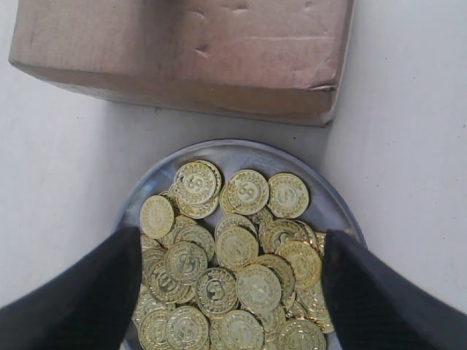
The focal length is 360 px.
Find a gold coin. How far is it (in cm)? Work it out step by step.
Pixel: (289, 200)
Edge pixels: (288, 173), (288, 217)
Apparent size = 217 − 173 = 44 px
Real size ≈ 3.2 cm
Depth = focal length × real size ÷ apparent size = 360 × 3.2 ÷ 44 = 26.2 cm
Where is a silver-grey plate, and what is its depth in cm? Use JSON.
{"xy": [328, 213], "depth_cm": 25.2}
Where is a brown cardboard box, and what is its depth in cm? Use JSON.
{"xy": [250, 58], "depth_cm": 17.6}
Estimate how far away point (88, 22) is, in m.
0.207
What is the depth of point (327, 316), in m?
0.251
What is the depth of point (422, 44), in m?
0.253
